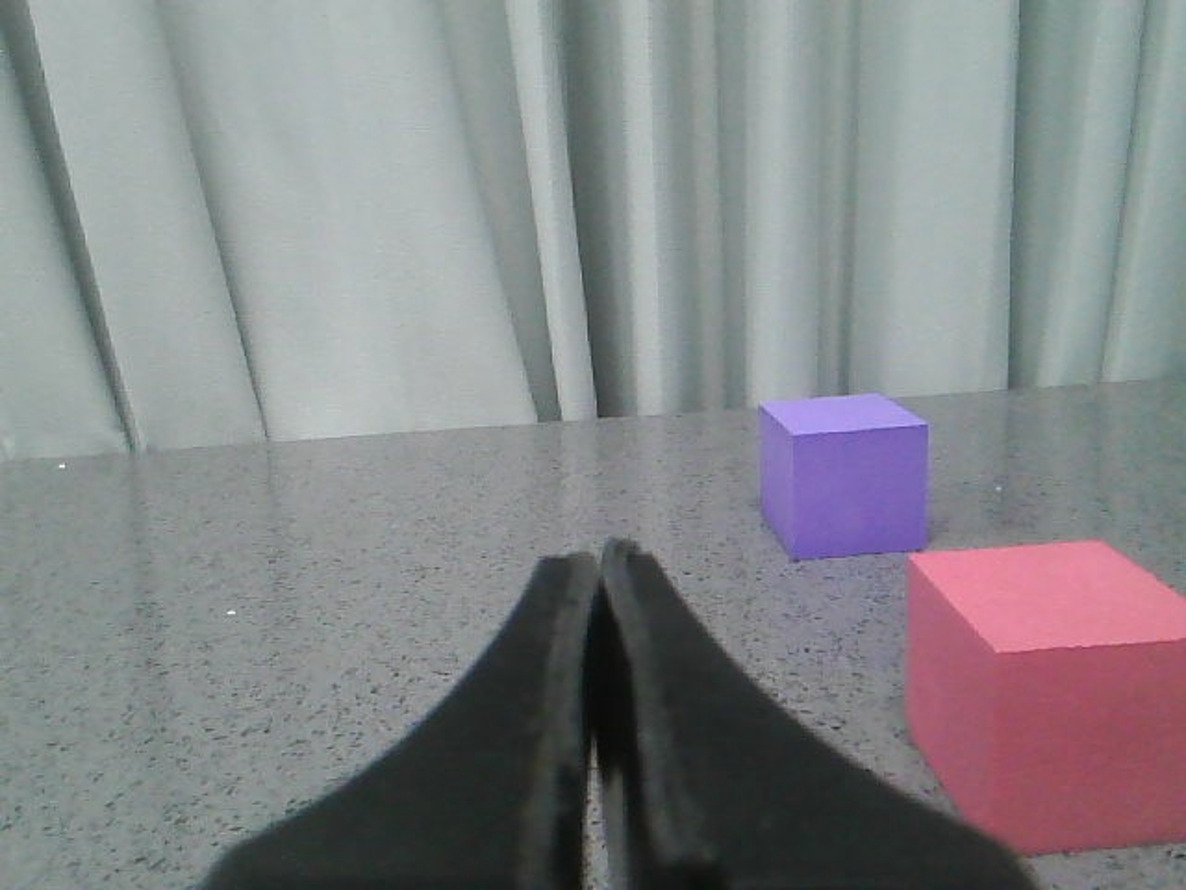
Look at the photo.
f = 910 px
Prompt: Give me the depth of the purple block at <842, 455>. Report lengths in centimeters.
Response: It's 40.1 centimeters away.

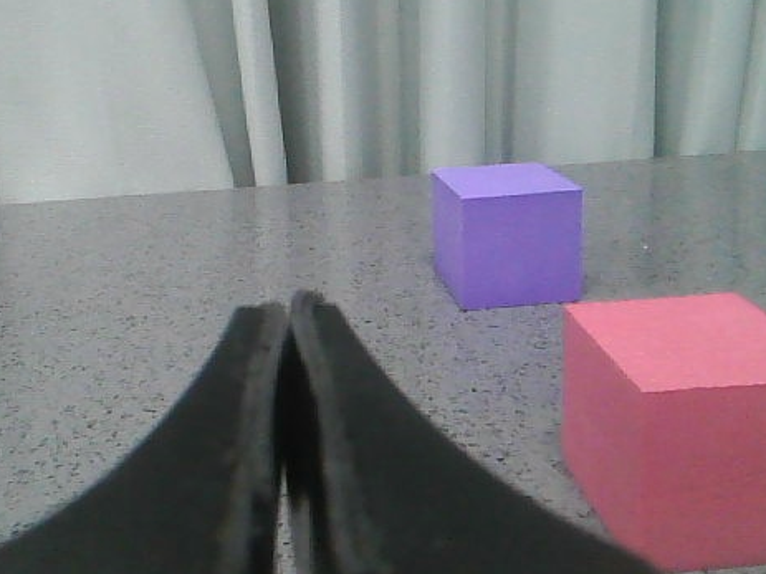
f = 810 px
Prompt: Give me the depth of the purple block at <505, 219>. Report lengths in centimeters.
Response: It's 40.3 centimeters away.

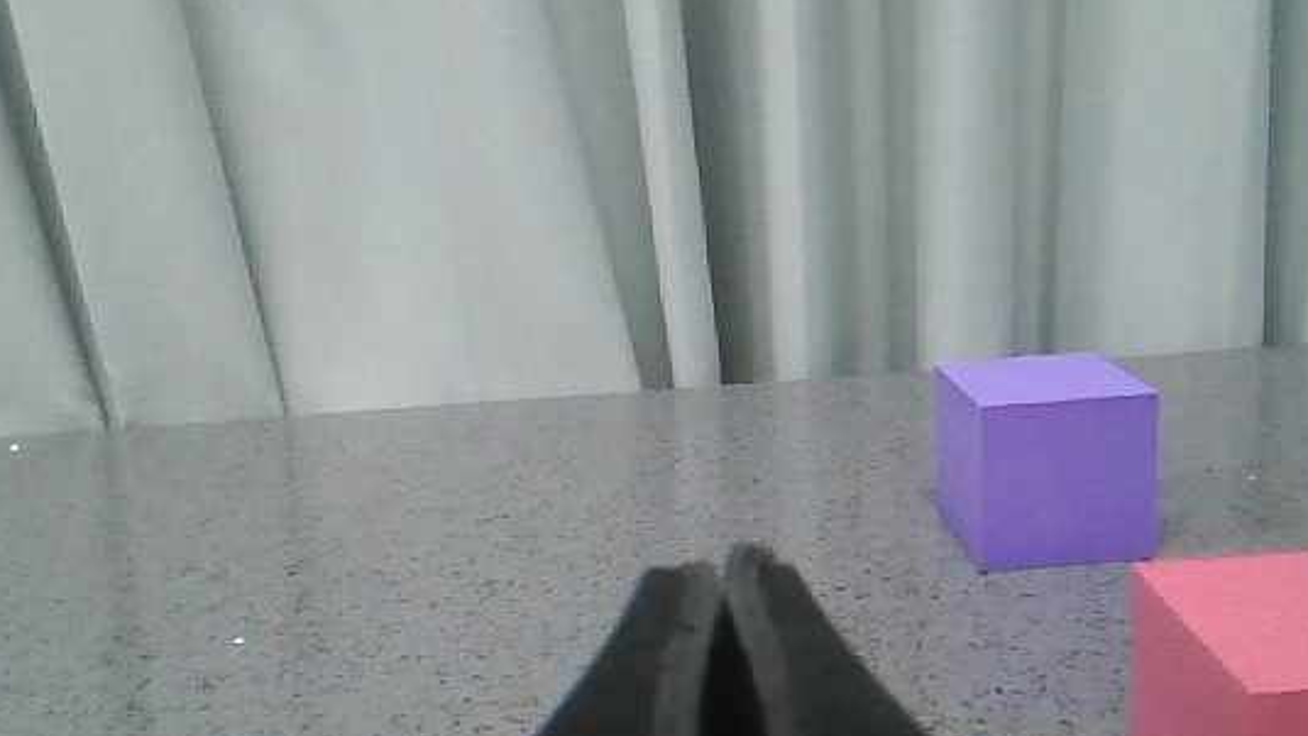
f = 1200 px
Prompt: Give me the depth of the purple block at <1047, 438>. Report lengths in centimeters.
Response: It's 40.2 centimeters away.

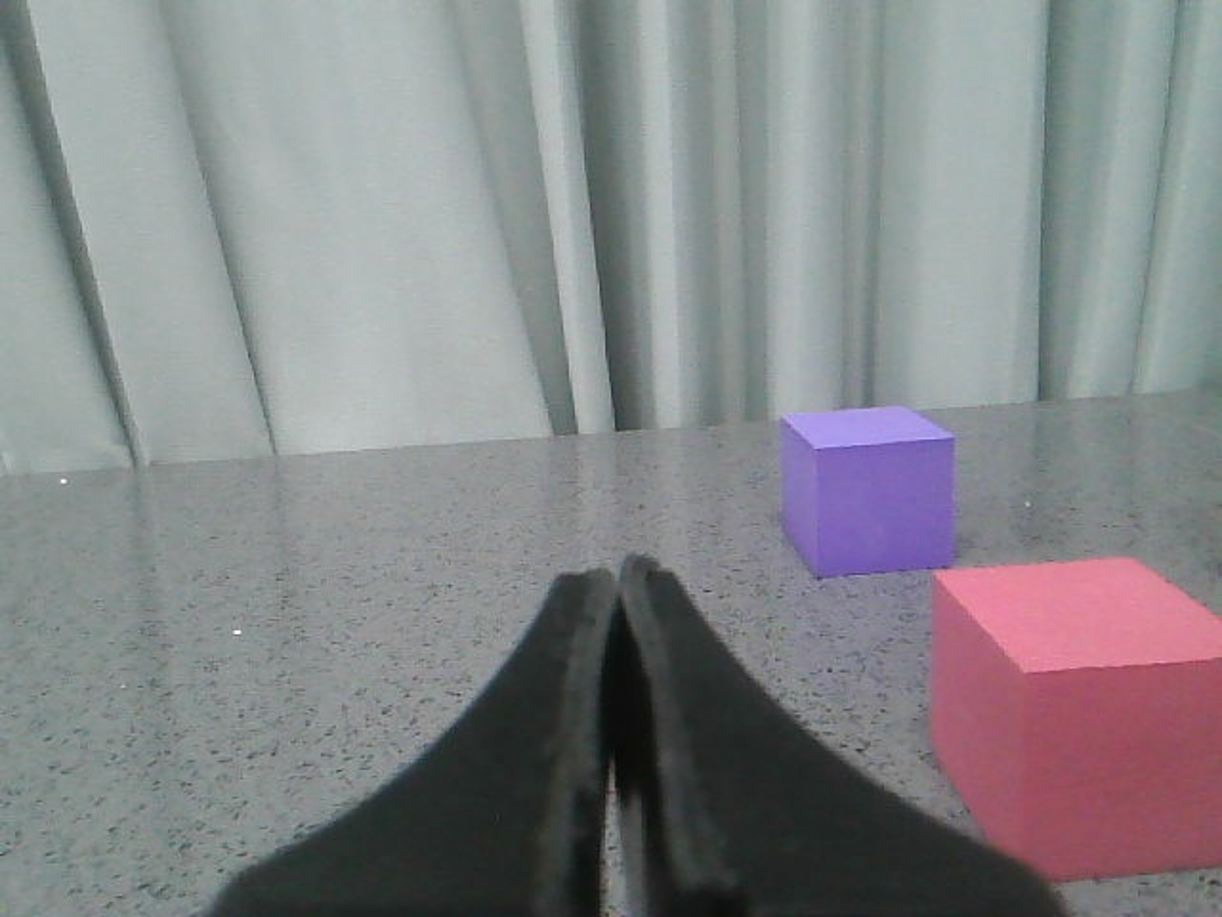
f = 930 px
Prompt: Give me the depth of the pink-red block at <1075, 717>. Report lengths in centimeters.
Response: It's 22.3 centimeters away.

